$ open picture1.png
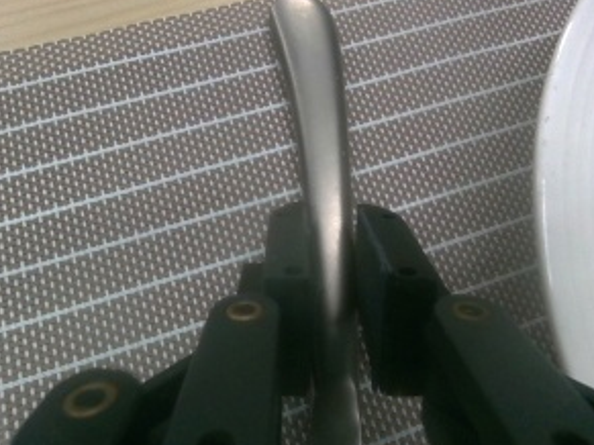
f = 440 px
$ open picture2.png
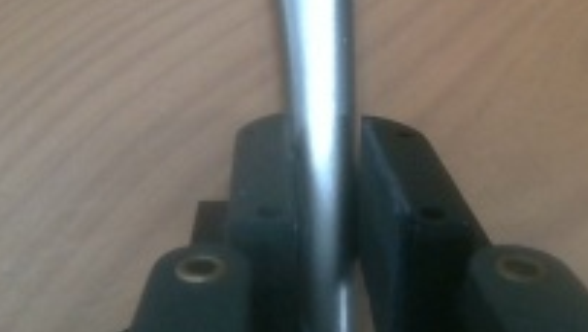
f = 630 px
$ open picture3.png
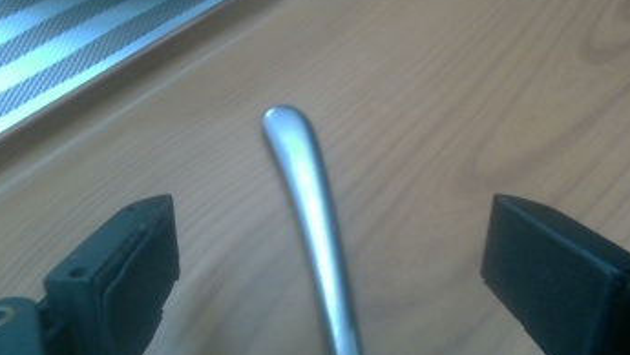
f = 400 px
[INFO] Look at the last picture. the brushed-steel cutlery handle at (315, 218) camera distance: 14.1cm
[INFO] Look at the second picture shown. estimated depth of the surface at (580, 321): 6.3cm
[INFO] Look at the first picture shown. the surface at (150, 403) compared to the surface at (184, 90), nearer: the surface at (150, 403)
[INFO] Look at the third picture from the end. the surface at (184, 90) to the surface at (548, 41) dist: 10.9cm
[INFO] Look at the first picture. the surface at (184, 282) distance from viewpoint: 10.7cm
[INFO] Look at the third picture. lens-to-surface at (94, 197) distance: 13.4cm
